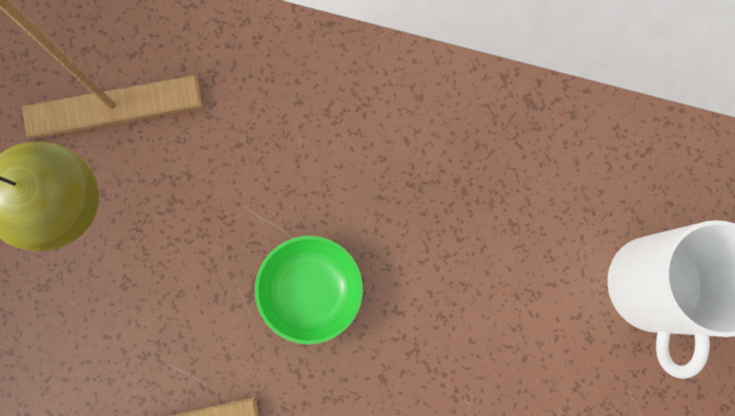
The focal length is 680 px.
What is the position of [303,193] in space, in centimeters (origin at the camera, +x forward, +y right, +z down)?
(63.8, -6.0, -1.3)

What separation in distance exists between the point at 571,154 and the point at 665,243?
141 mm

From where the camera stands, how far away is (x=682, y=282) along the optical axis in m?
0.640

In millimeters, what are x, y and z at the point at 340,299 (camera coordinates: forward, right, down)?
(619, -25, 83)

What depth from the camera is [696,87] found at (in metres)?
1.627

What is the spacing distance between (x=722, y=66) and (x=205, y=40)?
141.9cm

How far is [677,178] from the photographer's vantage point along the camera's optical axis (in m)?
0.660

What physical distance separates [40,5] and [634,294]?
1.995 feet

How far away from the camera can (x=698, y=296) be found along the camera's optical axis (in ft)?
2.097

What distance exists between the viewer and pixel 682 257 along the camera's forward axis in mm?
644

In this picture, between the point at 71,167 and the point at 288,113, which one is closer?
the point at 71,167

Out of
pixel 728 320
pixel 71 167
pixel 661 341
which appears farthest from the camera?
pixel 661 341

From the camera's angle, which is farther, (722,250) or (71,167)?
(722,250)

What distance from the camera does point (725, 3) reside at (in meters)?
1.664

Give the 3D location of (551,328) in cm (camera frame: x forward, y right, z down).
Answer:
(63.2, 17.0, 11.2)

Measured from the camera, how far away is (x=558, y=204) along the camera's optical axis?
2.132 ft

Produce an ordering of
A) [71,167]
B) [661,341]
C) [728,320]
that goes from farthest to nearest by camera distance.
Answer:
[661,341], [728,320], [71,167]

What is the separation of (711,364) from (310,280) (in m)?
0.379

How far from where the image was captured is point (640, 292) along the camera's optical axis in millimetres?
575

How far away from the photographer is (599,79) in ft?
5.307

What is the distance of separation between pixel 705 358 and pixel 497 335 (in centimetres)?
17.3

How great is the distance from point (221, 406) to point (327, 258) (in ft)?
0.518

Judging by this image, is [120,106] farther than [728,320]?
Yes
